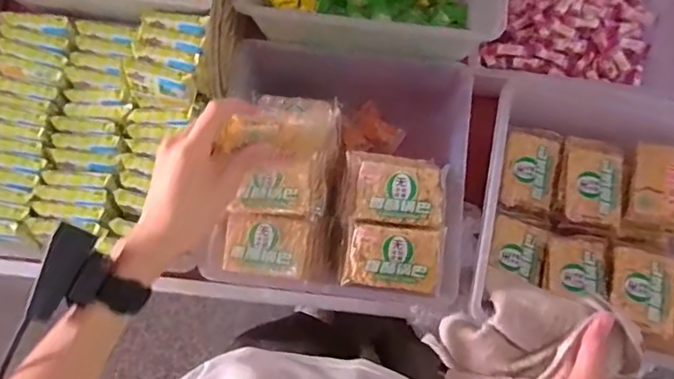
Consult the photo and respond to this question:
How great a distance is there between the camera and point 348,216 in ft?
1.951

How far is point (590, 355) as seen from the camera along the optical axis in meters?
0.371

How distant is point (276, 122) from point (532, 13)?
0.483m

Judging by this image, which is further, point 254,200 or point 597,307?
point 254,200

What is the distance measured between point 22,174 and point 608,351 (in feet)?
2.051

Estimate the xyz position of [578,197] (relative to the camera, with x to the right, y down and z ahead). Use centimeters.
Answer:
(30.4, 0.9, 64.1)

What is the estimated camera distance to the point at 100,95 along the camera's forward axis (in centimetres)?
62.7

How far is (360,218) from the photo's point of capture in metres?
0.592

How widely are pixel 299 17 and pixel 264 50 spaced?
6.7cm

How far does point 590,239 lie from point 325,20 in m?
0.428

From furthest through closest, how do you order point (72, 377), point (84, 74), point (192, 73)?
point (84, 74) > point (192, 73) > point (72, 377)

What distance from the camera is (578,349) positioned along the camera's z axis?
1.243 feet

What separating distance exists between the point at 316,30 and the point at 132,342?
1082 mm

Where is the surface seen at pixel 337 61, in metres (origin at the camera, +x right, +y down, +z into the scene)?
(0.001, -0.167, 0.660)

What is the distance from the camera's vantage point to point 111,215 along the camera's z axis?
0.591 metres

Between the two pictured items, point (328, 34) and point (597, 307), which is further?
point (328, 34)

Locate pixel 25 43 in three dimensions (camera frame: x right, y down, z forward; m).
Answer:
(-0.379, -0.178, 0.621)

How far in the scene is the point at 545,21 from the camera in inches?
28.34

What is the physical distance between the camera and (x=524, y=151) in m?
0.672

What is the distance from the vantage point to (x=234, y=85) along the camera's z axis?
0.650 metres

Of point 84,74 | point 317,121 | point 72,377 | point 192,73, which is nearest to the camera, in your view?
point 72,377

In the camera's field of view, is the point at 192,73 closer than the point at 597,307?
No

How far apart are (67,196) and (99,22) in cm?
22.5
